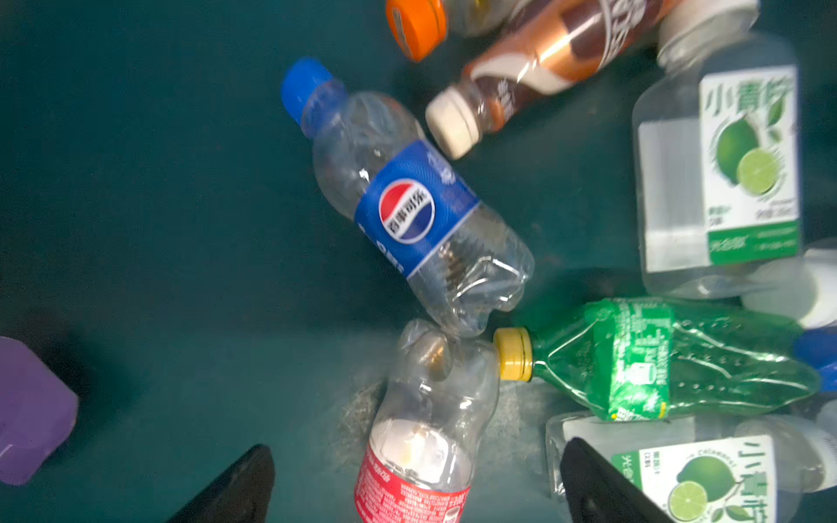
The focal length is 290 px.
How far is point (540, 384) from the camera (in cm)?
20.2
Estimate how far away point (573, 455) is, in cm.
8.4
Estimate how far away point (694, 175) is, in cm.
15.9
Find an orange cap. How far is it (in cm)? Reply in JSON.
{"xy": [416, 18], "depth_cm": 14.6}
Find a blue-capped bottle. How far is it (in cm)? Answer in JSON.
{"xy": [388, 180], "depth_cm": 13.6}
